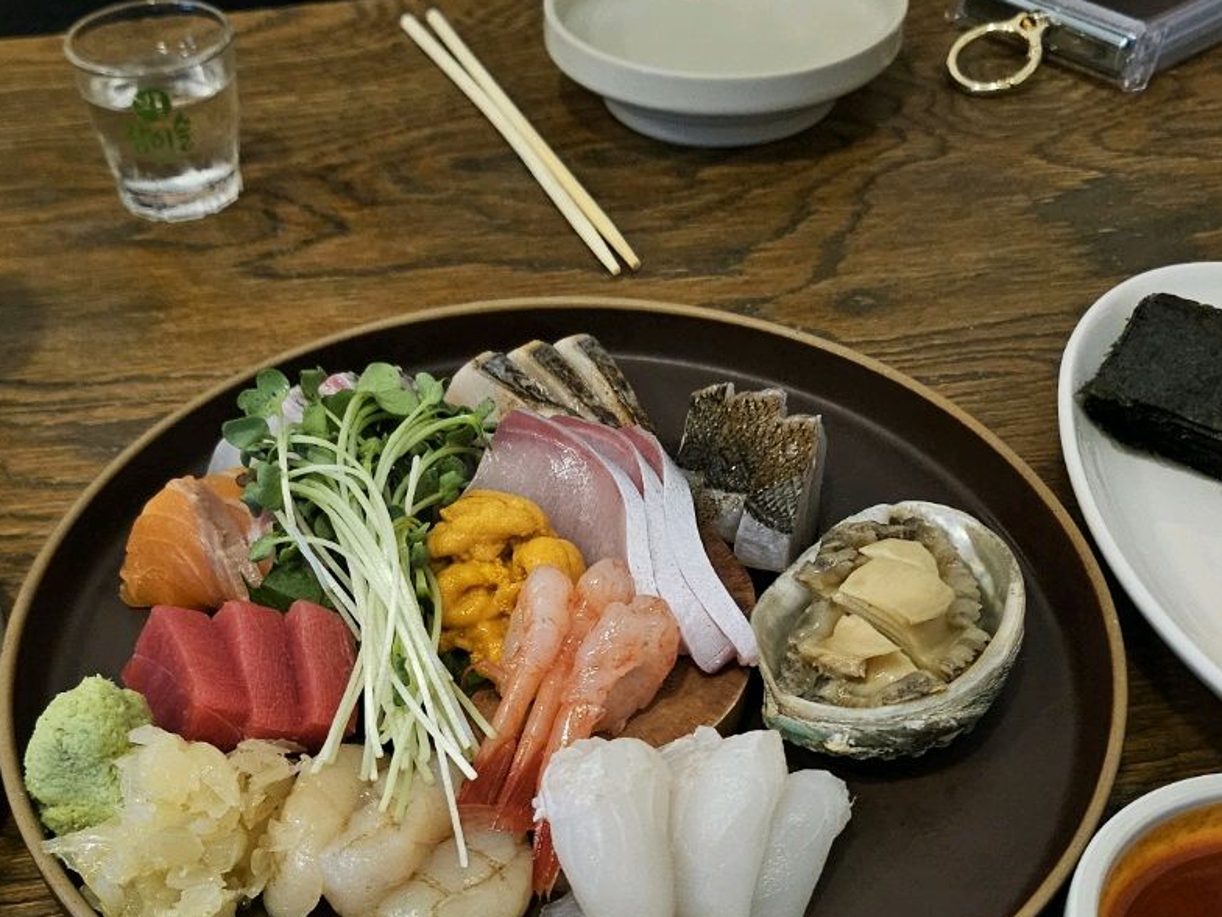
Q: Is the sashimi platter more remote from the camera than the clear acrylic keychain? Answer yes or no.
A: no
Q: What's the distance to the microgreen sprout garnish at pixel 371,551 from the camera position?
A: 21.6 in
Q: Which has the larger distance to the camera, the point at 1057,35 or the point at 164,580?
A: the point at 1057,35
Q: Is the white ceramic bowl at pixel 724,27 more in the foreground than the point at 81,768? Answer yes or no.
A: no
Q: What's the spatial distance between the clear acrylic keychain at pixel 1104,0 and the white ceramic bowl at pixel 724,27?
A: 5.5 in
Q: Please report the distance between the lens and the point at 1176,60.
A: 30.2 in
